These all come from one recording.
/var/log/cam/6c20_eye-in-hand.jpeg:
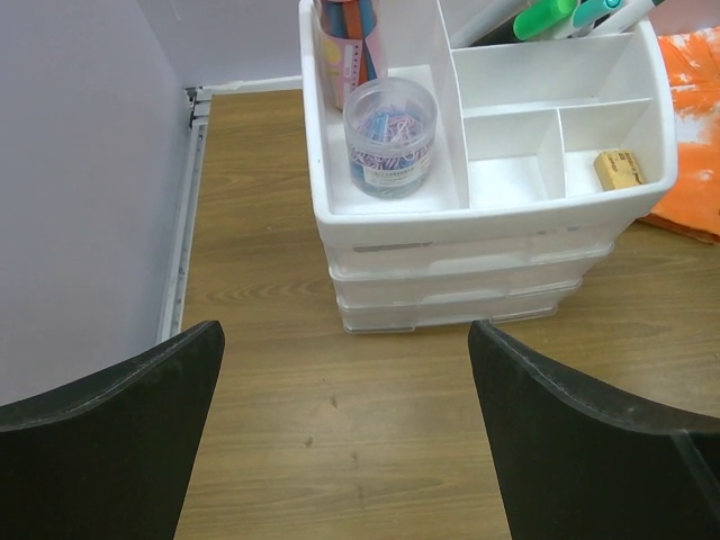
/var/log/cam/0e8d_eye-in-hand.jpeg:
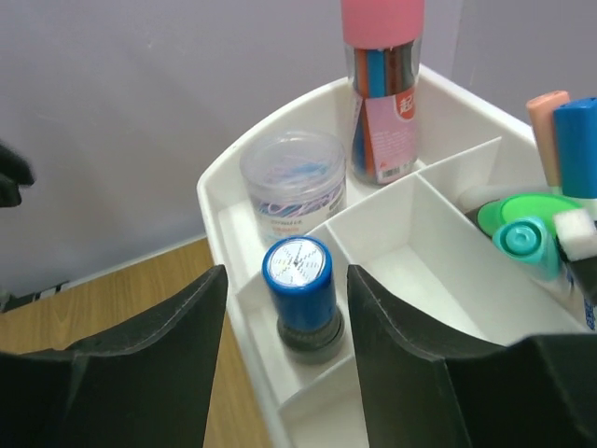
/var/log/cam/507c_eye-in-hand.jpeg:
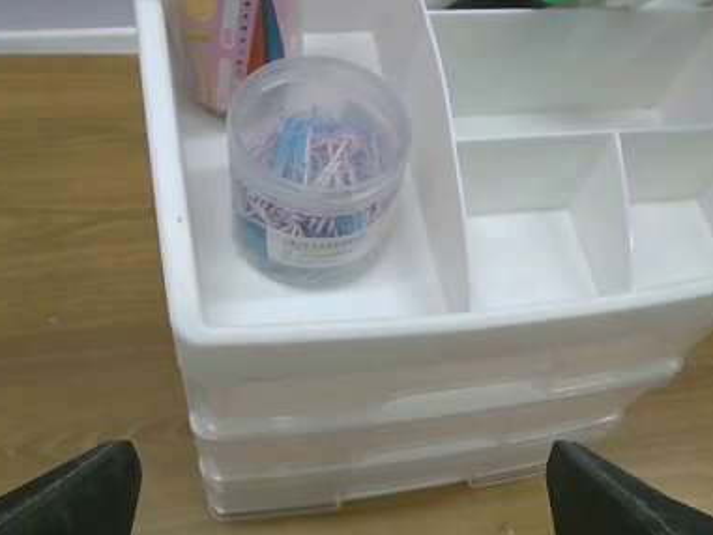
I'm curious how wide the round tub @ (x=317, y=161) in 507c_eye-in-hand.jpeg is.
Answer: Just about 55 mm.
